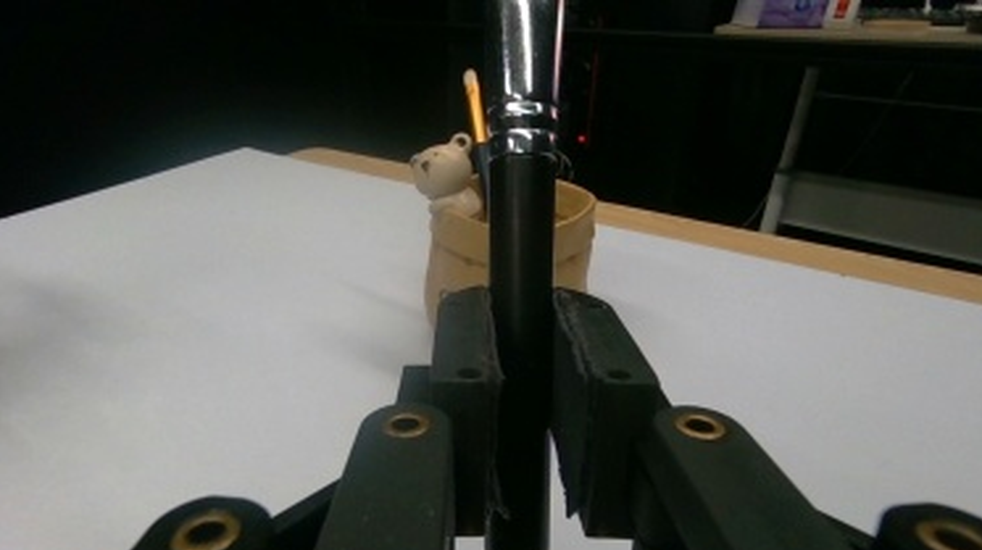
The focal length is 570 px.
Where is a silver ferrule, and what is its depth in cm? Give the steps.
Location: (530, 72)
Edge pixels: (488, 77), (556, 77)
Apparent size = 556 - 488 = 68 px
Physical size ~ 1.0 cm
Distance = focal length * physical size / apparent size = 570 * 1.0 / 68 = 8.4 cm
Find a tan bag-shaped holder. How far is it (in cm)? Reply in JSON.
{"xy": [456, 253], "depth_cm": 26.2}
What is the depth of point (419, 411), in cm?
7.3
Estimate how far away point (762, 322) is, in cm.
31.1
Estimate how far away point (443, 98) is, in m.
1.485
